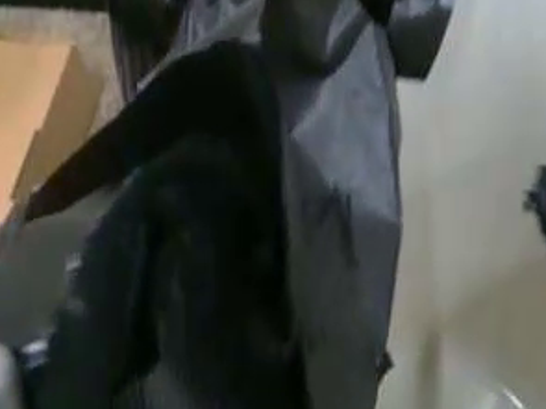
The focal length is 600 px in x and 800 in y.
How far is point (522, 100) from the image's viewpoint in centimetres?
25.0

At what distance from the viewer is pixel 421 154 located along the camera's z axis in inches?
10.40

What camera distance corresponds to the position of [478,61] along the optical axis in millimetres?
245

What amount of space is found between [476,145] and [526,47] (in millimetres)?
40

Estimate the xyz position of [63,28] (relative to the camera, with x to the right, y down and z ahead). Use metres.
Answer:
(-0.212, -0.133, 0.607)

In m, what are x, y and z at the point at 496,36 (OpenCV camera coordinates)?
(0.090, -0.050, 0.238)

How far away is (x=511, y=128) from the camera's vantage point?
258mm

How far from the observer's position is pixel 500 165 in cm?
26.8

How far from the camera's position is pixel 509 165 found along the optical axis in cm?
26.6

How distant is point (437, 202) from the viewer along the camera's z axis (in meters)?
0.278

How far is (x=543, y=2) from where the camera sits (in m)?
0.225

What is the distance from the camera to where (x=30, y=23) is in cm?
61.7

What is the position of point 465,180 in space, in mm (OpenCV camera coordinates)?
(88, -8, 273)
